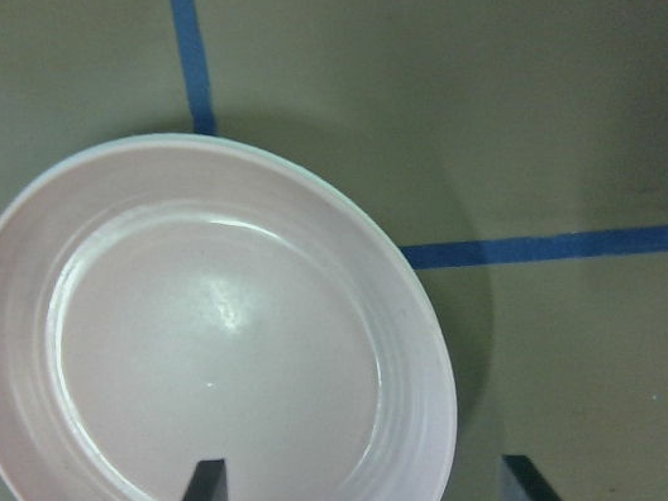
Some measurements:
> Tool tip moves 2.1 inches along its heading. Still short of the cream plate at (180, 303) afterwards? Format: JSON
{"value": true}
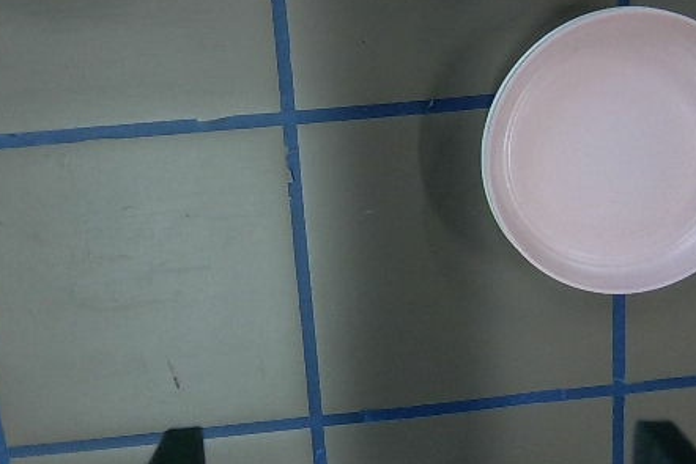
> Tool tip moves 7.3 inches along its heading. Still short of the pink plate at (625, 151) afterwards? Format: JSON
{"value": true}
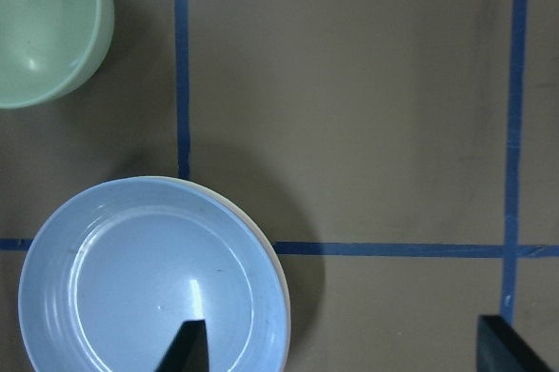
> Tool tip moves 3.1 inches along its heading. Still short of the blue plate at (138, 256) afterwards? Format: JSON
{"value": true}
